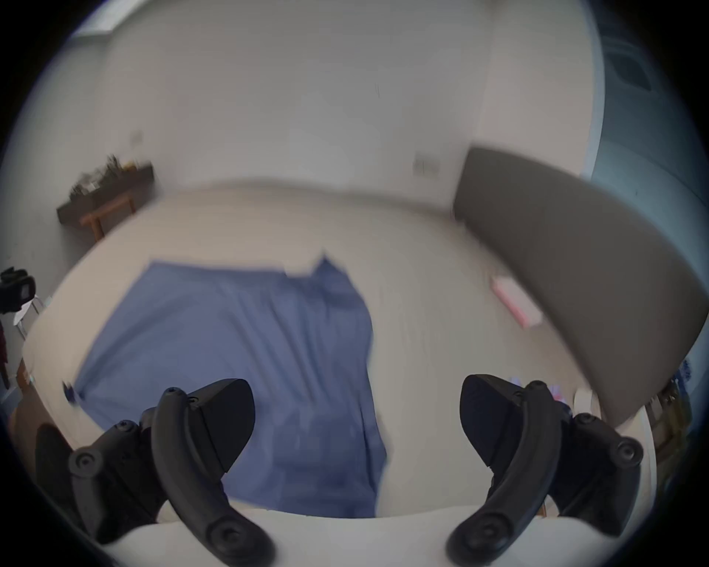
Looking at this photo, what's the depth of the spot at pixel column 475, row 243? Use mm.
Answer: 988
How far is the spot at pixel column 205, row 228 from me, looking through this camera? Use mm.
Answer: 691
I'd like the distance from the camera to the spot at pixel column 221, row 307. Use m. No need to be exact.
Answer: 0.41
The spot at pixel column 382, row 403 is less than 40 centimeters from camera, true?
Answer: yes
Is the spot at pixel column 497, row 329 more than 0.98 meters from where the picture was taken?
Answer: no
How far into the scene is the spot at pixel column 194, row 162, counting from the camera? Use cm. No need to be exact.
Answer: 102
